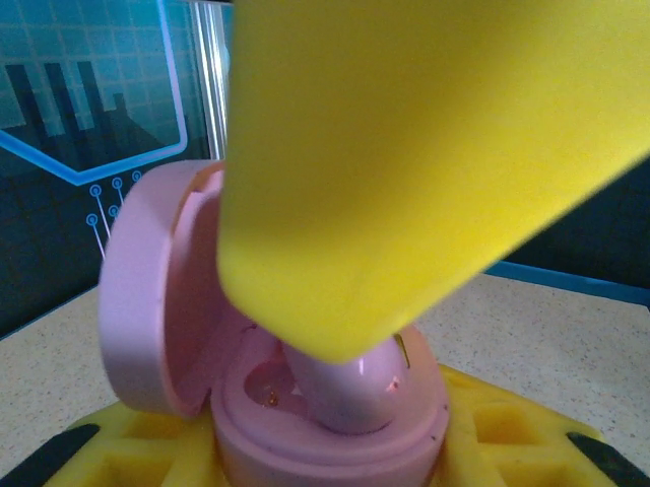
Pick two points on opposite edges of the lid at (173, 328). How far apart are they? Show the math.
Actual span ≈ 3.5 cm
Endpoints: (147, 173), (189, 415)
Span in the image = √((189 − 147)² + (415 − 173)²) = 246 px
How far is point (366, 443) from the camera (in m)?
0.051
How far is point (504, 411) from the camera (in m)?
0.065
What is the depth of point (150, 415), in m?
0.063
